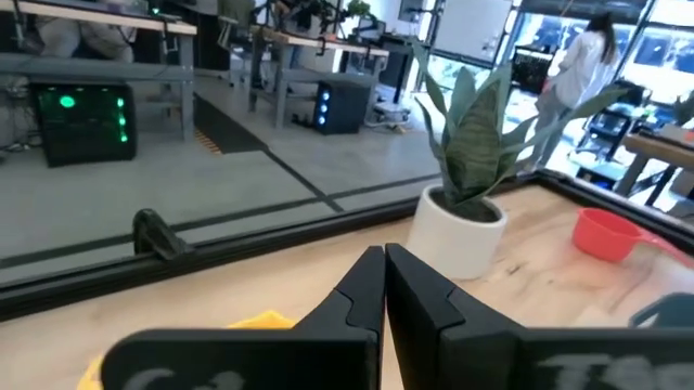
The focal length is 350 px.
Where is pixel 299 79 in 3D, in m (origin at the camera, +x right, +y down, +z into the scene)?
(-0.433, -1.027, 3.017)

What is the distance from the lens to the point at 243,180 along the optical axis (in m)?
2.089

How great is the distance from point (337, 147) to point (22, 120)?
2.039 meters

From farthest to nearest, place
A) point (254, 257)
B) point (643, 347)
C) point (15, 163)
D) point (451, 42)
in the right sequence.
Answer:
point (451, 42), point (15, 163), point (254, 257), point (643, 347)

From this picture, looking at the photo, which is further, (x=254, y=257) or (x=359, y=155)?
(x=359, y=155)

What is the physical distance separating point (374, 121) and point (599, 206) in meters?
3.189

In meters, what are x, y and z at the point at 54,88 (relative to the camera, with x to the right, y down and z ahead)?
(-1.467, -0.550, 1.723)

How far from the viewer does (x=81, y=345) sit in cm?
25.2

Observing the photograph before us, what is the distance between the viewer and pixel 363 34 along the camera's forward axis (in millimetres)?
3229

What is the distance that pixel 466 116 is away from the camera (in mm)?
330

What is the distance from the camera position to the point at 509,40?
11.349 ft

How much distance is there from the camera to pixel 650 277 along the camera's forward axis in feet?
1.586

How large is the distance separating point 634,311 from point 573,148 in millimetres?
3366

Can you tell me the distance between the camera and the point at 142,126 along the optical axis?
104.01 inches

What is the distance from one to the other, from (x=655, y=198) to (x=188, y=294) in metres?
2.589

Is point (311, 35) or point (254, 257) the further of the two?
point (311, 35)

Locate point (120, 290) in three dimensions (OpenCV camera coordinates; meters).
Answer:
(-0.199, 0.080, 0.302)

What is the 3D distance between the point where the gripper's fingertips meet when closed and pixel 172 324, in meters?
0.246

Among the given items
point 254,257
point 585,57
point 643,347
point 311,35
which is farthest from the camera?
point 311,35

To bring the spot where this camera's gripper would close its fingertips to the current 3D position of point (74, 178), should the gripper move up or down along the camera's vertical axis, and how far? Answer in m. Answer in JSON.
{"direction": "up", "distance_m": 0.125}

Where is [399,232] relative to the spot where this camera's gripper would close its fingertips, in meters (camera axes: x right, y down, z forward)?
(0.056, 0.026, 0.362)

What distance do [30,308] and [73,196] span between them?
1.725m

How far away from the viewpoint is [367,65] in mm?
3540

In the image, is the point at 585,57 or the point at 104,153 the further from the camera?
the point at 585,57

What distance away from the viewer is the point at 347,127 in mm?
3312

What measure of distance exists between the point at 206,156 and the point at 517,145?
7.487ft

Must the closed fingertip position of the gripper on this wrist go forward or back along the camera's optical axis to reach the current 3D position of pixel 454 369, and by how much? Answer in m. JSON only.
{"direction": "back", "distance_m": 0.056}
